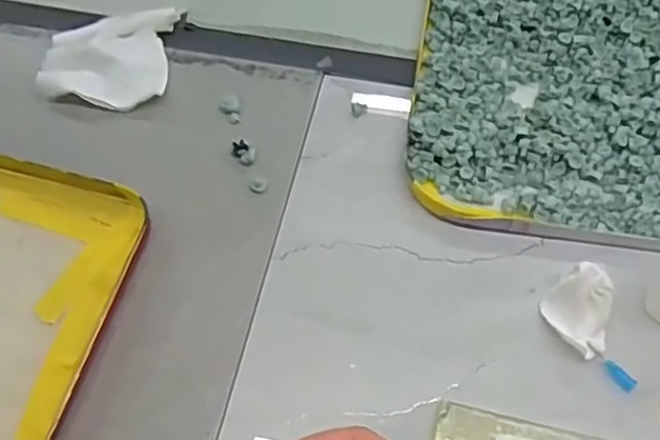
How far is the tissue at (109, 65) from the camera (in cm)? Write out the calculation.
Opposite edges: (37, 71), (168, 70)
Real size ≈ 8.0 cm
Size in pixels = √((168 − 37)² + (71 − 70)²) = 131 px
Focal length ≈ 690 px
Distance = focal length × real size / size in pixels = 690 × 8.0 / 131 = 42.1 cm
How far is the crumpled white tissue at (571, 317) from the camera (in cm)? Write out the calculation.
Opposite edges: (544, 296), (604, 353)
Real size ≈ 4.2 cm
Size in pixels = √((604 − 544)² + (353 − 296)²) = 83 px
Distance = focal length × real size / size in pixels = 690 × 4.2 / 83 = 34.9 cm
